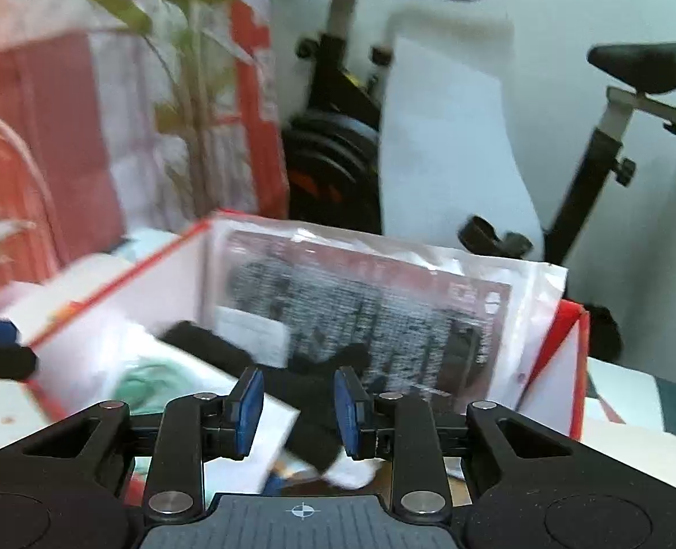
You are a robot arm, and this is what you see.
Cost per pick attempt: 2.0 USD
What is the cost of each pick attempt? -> Each pick attempt costs 2.0 USD.
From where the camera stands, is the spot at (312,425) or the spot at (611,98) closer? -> the spot at (312,425)
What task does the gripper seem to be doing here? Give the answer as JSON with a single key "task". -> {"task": "reaching toward a box of mixed items, perhaps to pick something up or put something in"}
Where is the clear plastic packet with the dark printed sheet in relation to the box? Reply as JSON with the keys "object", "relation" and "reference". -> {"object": "clear plastic packet with a dark printed sheet", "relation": "in", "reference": "open box"}
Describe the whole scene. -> A black gripper with two blue-tipped fingers is held open in front of an open white box with red edges. The box holds a mix of things, including black fabric, something pale green and a plastic packet with a dark printed sheet. Behind it are a plant, red and white patterned fabric and what looks like an exercise bike against a pale wall.
